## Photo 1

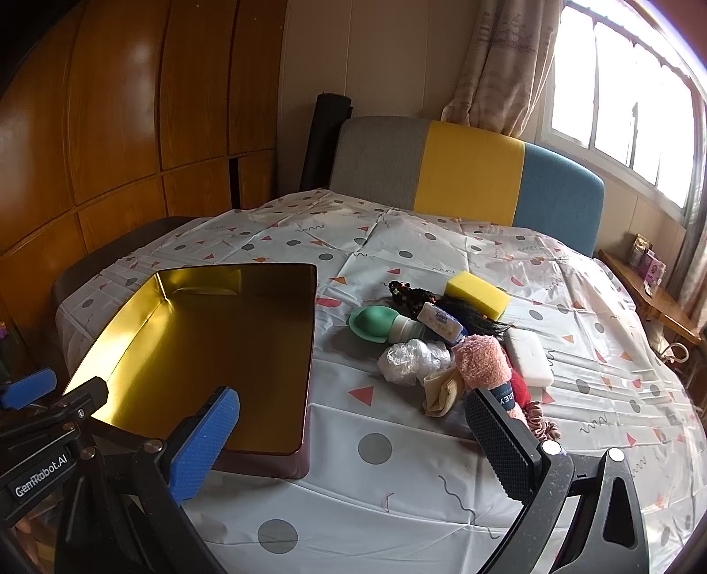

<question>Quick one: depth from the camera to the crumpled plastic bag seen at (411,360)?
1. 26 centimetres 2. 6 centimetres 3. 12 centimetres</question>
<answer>1</answer>
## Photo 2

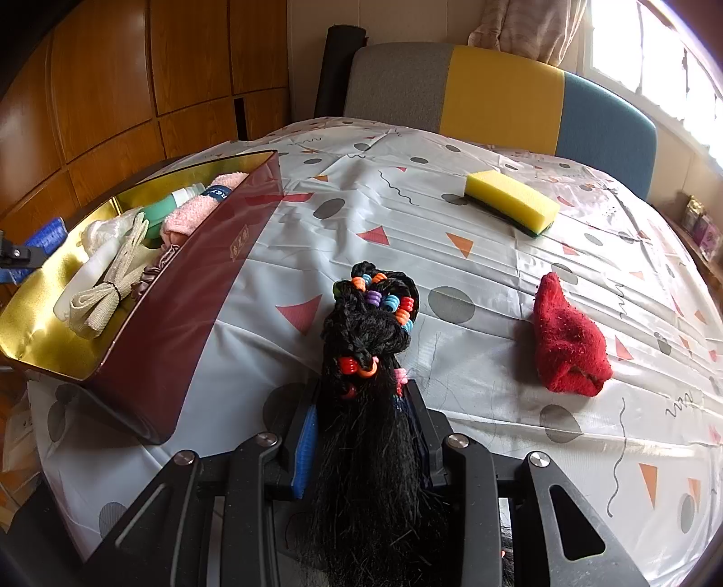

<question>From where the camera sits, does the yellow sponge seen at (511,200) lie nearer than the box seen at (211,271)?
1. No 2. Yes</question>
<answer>1</answer>
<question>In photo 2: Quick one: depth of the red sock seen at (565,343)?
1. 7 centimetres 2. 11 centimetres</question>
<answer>2</answer>
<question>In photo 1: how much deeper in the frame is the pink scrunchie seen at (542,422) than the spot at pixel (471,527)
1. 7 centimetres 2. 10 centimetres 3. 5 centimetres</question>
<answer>1</answer>
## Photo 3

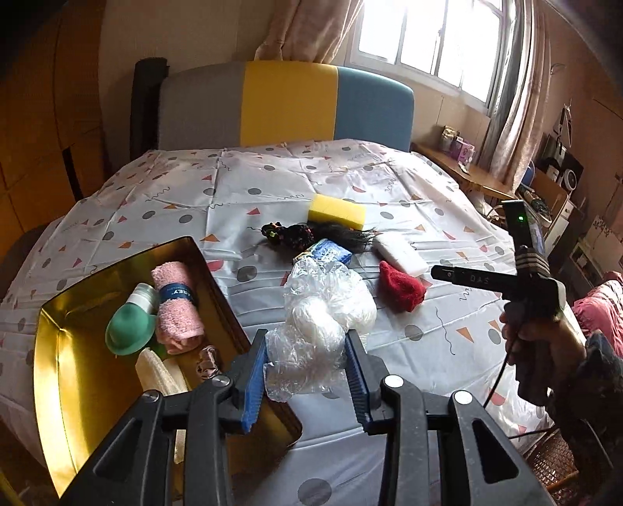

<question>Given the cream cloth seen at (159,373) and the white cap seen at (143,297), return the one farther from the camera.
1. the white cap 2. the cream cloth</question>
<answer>1</answer>
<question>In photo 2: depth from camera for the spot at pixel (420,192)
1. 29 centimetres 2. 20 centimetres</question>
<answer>1</answer>
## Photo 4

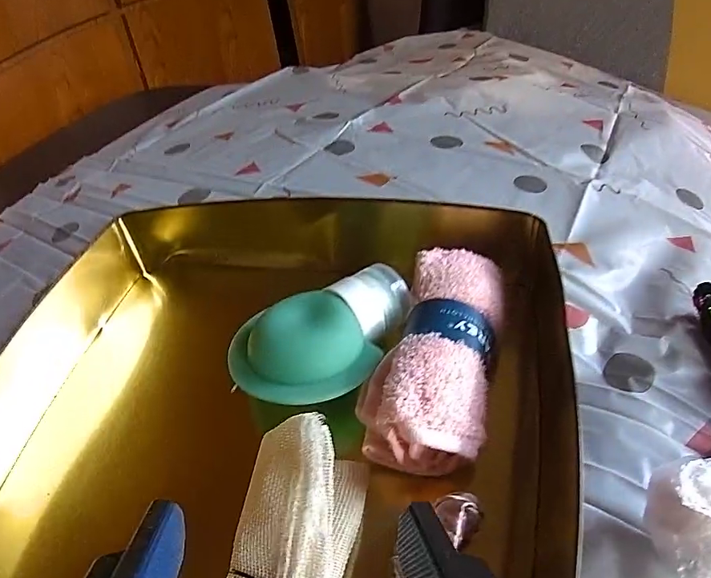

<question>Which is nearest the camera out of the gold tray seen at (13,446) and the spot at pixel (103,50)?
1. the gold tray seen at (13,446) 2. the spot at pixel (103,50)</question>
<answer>1</answer>
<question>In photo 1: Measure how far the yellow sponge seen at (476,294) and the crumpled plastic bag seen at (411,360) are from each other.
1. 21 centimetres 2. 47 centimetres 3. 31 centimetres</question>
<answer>1</answer>
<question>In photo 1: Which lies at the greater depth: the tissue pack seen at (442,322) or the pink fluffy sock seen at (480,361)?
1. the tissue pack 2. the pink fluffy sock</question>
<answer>1</answer>
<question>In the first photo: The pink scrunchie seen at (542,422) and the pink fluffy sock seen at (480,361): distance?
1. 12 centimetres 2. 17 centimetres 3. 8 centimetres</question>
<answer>1</answer>
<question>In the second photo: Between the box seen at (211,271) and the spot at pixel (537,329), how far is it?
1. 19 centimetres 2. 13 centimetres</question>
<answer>1</answer>
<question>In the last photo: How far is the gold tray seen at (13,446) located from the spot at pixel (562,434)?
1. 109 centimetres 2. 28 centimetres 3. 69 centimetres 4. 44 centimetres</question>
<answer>2</answer>
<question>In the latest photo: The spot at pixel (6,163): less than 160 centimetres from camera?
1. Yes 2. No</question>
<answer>1</answer>
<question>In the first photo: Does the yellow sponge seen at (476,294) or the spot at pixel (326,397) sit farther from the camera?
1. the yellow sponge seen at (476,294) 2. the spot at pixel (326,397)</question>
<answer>1</answer>
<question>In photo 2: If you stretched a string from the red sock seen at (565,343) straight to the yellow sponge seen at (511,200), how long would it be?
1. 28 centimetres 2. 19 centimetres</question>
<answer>2</answer>
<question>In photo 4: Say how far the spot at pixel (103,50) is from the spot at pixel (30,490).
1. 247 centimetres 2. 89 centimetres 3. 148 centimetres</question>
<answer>2</answer>
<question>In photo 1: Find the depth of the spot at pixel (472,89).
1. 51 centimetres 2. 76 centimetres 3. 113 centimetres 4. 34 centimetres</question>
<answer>2</answer>
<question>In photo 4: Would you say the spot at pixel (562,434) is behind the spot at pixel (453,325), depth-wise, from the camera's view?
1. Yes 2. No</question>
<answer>2</answer>
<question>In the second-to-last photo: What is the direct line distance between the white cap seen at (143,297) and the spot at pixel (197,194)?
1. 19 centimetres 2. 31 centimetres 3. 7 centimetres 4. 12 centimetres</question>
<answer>2</answer>
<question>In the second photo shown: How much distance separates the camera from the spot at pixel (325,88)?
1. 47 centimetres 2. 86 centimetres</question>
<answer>2</answer>
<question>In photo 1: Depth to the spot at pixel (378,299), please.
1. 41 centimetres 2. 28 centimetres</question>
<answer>1</answer>
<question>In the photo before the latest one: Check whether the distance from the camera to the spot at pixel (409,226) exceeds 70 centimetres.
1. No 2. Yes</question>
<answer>1</answer>
